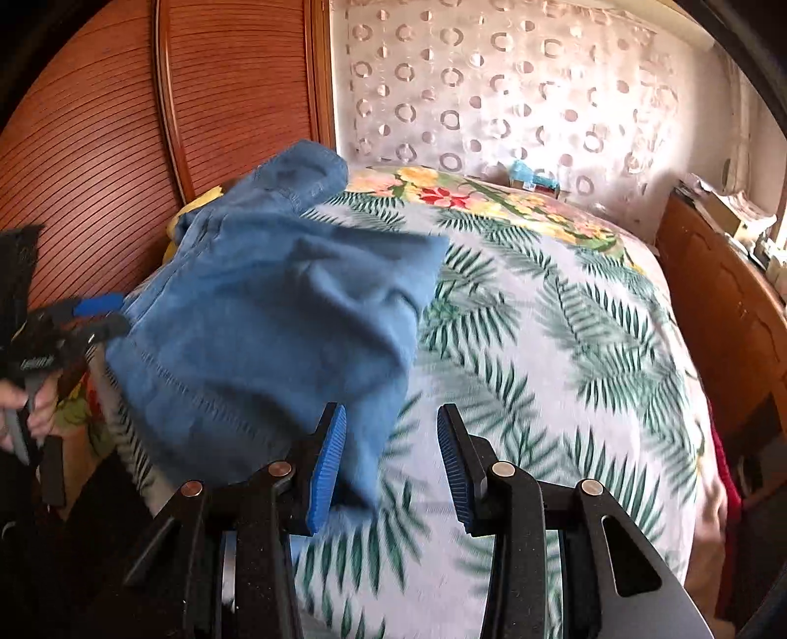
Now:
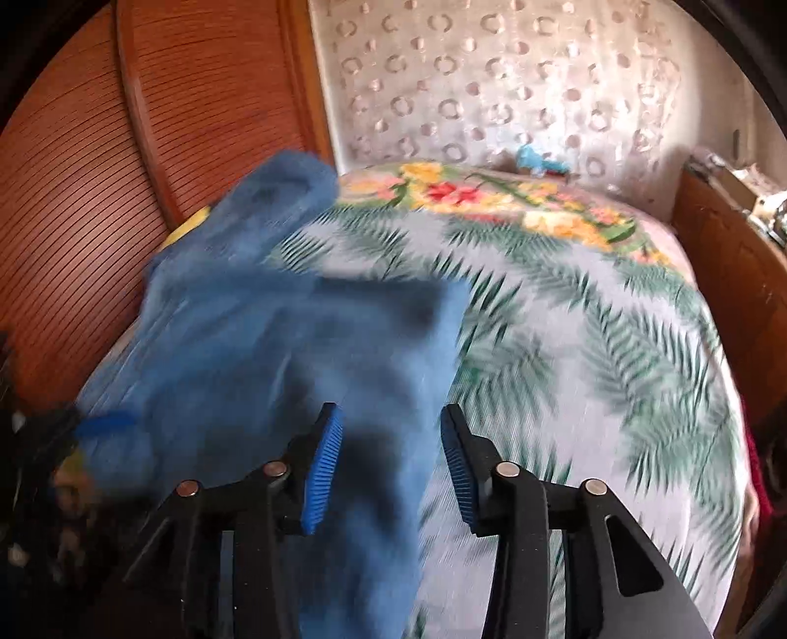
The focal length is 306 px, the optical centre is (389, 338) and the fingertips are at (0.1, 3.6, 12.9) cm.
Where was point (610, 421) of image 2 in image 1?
[561, 353]
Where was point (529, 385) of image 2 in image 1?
[495, 322]
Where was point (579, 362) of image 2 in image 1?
[536, 311]
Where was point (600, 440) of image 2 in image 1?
[553, 365]
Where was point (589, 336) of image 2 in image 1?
[546, 296]
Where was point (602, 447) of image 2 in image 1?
[554, 370]
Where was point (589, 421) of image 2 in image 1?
[543, 352]
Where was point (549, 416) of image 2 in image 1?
[511, 343]
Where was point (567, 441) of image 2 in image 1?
[524, 362]
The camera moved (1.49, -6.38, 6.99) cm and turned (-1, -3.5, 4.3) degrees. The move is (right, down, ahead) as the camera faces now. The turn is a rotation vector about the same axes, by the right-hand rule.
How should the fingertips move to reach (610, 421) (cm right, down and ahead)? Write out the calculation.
In image 1: (561, 353)
Lens distortion: too large to triangulate
Depth by eye ≈ 18.0 cm
Right of the camera ≈ 16.5 cm
Down from the camera ≈ 6.2 cm
Offset = (right, down, depth) − fingertips = (16.5, 6.2, 18.0) − (0.1, 3.6, 12.9) = (16.4, 2.6, 5.1) cm
Would closing now pinch that exact spot? no
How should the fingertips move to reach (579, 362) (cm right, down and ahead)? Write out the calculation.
In image 1: (536, 311)
Lens distortion: too large to triangulate
Depth by eye ≈ 21.5 cm
Right of the camera ≈ 15.5 cm
Down from the camera ≈ 1.9 cm
Offset = (right, down, depth) − fingertips = (15.5, 1.9, 21.5) − (0.1, 3.6, 12.9) = (15.4, -1.7, 8.6) cm
Would closing now pinch that exact spot? no
